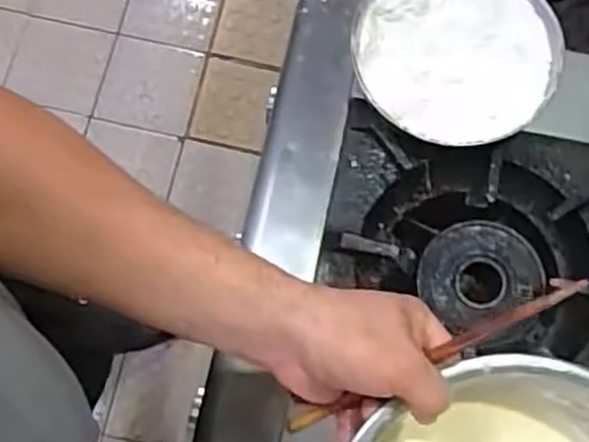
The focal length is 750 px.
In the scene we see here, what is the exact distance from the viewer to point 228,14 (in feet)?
5.46

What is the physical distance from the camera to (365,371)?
0.45 metres

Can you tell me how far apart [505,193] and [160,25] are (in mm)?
1072

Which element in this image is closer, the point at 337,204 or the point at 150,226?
the point at 150,226

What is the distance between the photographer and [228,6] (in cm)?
166.5

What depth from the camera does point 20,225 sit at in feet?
1.38

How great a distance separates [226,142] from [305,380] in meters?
1.15

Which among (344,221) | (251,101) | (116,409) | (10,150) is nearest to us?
(10,150)

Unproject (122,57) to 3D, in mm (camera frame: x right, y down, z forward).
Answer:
(-378, -360, 1639)

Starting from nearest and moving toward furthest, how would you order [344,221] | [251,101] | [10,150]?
[10,150] → [344,221] → [251,101]

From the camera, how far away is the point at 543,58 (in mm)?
743

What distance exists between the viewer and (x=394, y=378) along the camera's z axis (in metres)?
0.44

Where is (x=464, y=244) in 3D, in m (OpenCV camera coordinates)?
(0.171, 0.024, 0.767)

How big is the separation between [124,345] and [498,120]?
0.96 metres

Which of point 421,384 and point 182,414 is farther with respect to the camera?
point 182,414

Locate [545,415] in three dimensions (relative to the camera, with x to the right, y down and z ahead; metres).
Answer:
(0.178, 0.137, 0.546)

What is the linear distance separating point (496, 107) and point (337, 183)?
0.18 meters

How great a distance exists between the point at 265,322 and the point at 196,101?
1.21m

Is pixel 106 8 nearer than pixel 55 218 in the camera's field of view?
No

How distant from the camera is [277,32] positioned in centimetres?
163.3

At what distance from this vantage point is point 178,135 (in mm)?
1592

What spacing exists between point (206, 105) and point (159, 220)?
118.9 cm

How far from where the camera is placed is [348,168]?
0.75 m
